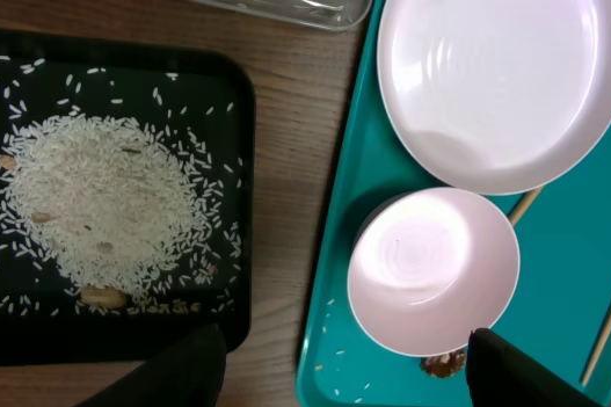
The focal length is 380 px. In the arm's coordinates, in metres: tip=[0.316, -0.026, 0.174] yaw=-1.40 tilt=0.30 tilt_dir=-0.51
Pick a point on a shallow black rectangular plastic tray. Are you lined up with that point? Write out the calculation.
Shallow black rectangular plastic tray: at (34, 338)
Spot straight below the gripper: (298, 200)
Offset right in the picture ≈ -0.176 m
Offset up in the picture ≈ -0.087 m
Picture right, in the arm's axes = (cos(yaw), sin(yaw)) = (cos(-1.40), sin(-1.40)) = (0.170, -0.985)
Picture up, in the arm's axes = (-sin(yaw), cos(yaw)) = (0.985, 0.170)
Move = offset right · picture right + offset up · picture up = -0.176 · (0.170, -0.985) + (-0.087) · (0.985, 0.170) = (-0.116, 0.159) m
New position = tip + move = (0.316, -0.026) + (-0.116, 0.159) = (0.200, 0.133) m
Distance to move = √((-0.116)² + 0.159²) = 0.197 m
Lined up (within 0.02 m)? 0.197 ≥ 0.02, so no
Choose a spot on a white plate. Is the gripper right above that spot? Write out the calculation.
White plate: at (504, 70)
Spot straight below the gripper: (298, 200)
Offset right in the picture ≈ 0.147 m
Offset up in the picture ≈ 0.092 m
Picture right, in the arm's axes = (cos(yaw), sin(yaw)) = (cos(-1.40), sin(-1.40)) = (0.170, -0.985)
Picture up, in the arm's axes = (-sin(yaw), cos(yaw)) = (0.985, 0.170)
Move = offset right · picture right + offset up · picture up = 0.147 · (0.170, -0.985) + 0.092 · (0.985, 0.170) = (0.116, -0.129) m
New position = tip + move = (0.316, -0.026) + (0.116, -0.129) = (0.432, -0.155) m
Distance to move = √(0.116² + (-0.129)²) = 0.173 m
Lined up (within 0.02 m)? 0.173 ≥ 0.02, so no
